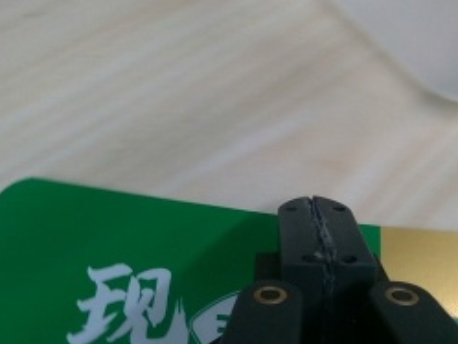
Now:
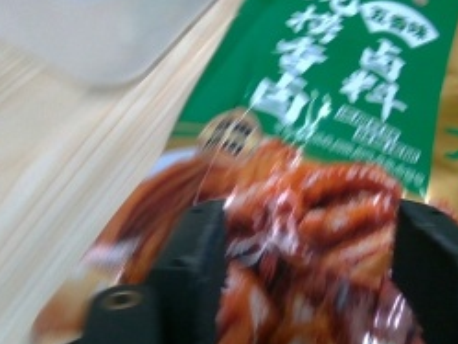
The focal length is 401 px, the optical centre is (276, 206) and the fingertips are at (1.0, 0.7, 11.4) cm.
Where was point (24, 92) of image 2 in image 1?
[352, 77]
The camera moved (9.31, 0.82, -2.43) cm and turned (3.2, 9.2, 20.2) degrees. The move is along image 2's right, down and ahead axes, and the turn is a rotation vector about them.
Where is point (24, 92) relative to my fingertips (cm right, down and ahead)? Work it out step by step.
In image 1: (352, 77)
Lens distortion: small
With the camera's turn undone = (352, 77) rotated by (-3.2, -9.2, -20.2) degrees = (243, 95)
Shift in x = 243 - 24 = 219 px
Pixels from centre = 243 - 276 = -33 px
Depth = (focal length * move right - pixels from centre * move ahead) / shift = (401 * 9.31 - (-33) * (-2.43)) / 219 = (3733.31 - 80.19) / 219 = 3653.12 / 219 = 16.7 cm
Right of the camera = (x - centre x) * depth / focal length = (24 - 276) * 16.7 / 401 = -10.5 cm
Down from the camera = (y - centre y) * depth / focal length = (92 - 206) * 16.7 / 401 = -4.7 cm
Offset = (right, down, depth) - fingertips = (-10.5, -4.7, 16.7) - (1.0, 0.7, 11.4) = (-11.5, -5.4, 5.3) cm
Between the fingers? no
